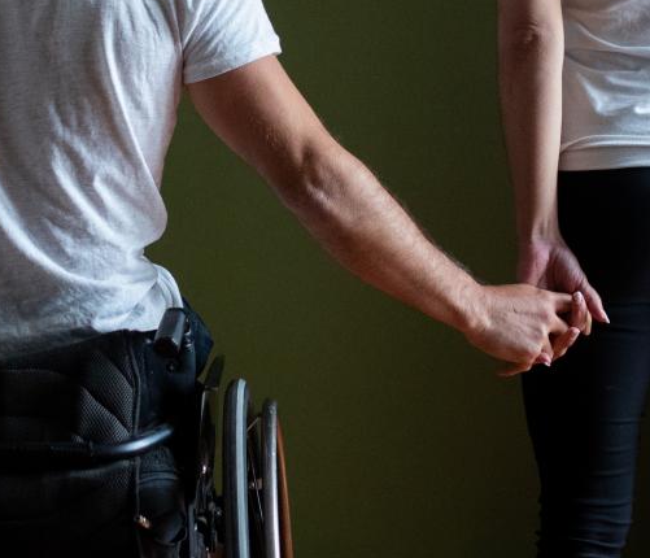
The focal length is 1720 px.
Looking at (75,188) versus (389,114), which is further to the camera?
(389,114)

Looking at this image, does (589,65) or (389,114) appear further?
(389,114)

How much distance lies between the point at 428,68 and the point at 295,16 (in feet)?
0.82

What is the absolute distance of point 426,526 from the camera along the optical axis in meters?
3.10

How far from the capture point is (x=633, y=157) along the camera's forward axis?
1.85m

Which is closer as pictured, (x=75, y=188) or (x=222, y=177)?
(x=75, y=188)

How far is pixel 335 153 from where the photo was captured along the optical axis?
1648 mm

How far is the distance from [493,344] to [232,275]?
51.4 inches

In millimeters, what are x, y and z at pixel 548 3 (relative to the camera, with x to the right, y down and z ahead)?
(239, -296, 1844)

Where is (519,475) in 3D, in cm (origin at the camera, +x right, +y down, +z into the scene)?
(35, 35, 311)

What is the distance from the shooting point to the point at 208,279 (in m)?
3.01

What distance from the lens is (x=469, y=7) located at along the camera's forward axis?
298 cm

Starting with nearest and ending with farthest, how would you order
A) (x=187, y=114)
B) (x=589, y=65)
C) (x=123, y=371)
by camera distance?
(x=123, y=371)
(x=589, y=65)
(x=187, y=114)

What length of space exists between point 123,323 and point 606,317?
1.80 ft

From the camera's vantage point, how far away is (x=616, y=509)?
6.31ft

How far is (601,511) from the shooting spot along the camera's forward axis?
1912 millimetres

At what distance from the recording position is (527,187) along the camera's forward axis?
1.86 m

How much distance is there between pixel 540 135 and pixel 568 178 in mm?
68

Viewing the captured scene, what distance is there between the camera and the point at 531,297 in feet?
5.77

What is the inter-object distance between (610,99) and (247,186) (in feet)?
3.97

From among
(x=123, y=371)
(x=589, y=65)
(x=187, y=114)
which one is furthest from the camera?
(x=187, y=114)

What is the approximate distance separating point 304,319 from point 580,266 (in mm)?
1195

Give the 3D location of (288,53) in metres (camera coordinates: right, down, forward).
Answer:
(-0.06, -0.39, 2.95)
